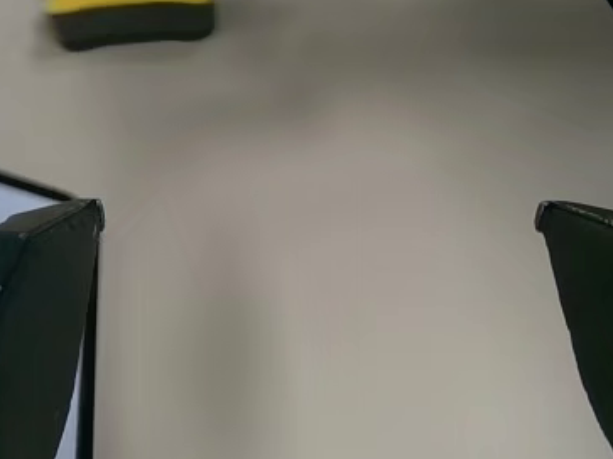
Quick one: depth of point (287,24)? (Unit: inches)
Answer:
Roughly 11.3 in
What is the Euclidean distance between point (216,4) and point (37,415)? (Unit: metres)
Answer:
Roughly 0.248 m
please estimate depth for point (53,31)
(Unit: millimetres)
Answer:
Roughly 278 mm
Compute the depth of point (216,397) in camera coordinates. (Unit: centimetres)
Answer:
Roughly 19.9 cm
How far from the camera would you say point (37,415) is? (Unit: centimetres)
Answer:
Roughly 7.5 cm
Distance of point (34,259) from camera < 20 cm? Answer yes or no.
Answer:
Yes
